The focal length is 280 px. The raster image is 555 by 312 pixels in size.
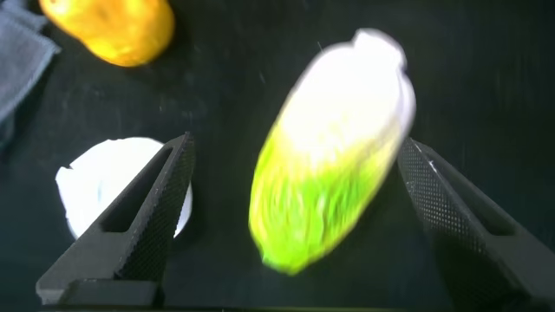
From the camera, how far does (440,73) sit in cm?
22.2

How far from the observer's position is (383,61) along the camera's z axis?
0.17 m

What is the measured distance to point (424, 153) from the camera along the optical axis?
109mm

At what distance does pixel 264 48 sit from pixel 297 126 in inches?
3.60

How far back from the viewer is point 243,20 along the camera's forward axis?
23.9 centimetres

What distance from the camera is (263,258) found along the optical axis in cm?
25.2

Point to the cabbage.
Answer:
(334, 148)

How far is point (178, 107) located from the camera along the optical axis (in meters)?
0.25

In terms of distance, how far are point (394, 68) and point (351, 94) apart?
0.105 feet

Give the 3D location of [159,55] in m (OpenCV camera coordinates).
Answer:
(-0.103, -0.092, 0.251)

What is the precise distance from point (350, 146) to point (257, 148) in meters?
0.09

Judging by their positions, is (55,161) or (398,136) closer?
(398,136)

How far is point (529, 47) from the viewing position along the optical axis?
0.21 metres

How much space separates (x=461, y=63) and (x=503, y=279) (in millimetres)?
203

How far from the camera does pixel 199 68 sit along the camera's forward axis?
0.25 meters

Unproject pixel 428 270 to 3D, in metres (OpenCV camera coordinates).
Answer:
(0.128, 0.094, 0.234)

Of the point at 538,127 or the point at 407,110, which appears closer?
the point at 407,110

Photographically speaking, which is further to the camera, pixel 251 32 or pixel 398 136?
pixel 251 32
